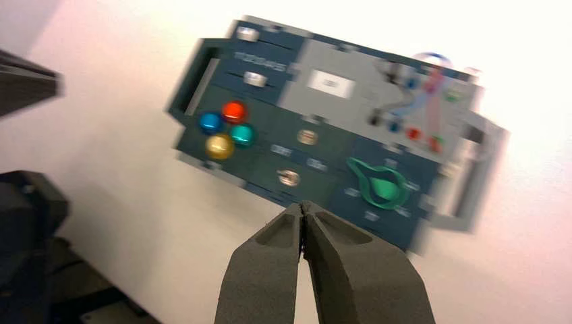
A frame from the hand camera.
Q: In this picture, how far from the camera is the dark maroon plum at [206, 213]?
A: There isn't a dark maroon plum in this view.
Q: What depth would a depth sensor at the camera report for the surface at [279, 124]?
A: 35.3 centimeters.
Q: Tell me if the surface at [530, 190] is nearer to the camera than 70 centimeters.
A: Yes.
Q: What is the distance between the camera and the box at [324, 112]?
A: 34.5 centimeters.
